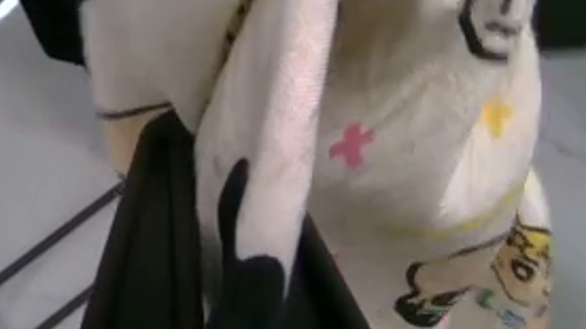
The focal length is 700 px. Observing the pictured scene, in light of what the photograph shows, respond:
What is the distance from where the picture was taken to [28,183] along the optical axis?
1.377 meters

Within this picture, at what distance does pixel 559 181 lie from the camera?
138.2cm

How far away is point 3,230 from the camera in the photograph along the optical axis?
1.317 meters

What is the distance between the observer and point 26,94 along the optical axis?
4.875 ft

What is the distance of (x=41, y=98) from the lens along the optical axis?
1482 millimetres
